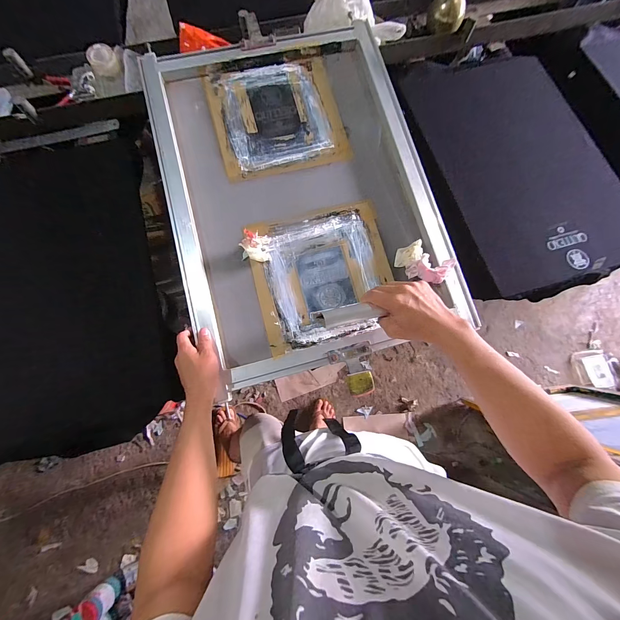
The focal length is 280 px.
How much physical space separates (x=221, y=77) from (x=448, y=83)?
655 millimetres

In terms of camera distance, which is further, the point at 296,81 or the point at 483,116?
the point at 483,116

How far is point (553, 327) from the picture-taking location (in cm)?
155.2

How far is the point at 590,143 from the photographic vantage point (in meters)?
0.696

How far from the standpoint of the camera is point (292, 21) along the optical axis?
2.560 feet

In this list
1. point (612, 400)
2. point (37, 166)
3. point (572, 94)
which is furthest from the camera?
point (612, 400)

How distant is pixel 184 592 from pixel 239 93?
889 mm

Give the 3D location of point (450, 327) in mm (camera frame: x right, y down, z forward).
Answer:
(192, 24, 387)

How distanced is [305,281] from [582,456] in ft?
1.531

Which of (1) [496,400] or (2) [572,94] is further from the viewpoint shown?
(2) [572,94]

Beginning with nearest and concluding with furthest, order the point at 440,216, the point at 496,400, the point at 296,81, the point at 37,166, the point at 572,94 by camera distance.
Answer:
the point at 496,400
the point at 440,216
the point at 296,81
the point at 37,166
the point at 572,94

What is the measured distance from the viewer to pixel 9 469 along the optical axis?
1301mm

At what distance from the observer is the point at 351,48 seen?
2.232 feet

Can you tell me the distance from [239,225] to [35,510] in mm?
1556

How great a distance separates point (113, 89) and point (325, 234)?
702 mm

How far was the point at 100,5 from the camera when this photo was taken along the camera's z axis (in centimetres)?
82.2

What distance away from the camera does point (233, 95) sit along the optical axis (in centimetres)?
66.3

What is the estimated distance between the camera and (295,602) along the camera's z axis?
0.210m

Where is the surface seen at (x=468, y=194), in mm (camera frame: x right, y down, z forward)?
(464, -339, 830)

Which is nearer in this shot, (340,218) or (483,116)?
(340,218)

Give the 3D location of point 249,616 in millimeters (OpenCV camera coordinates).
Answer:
(-46, 232, 214)

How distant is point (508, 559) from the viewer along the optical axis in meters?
0.217

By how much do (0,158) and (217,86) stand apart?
61.1cm
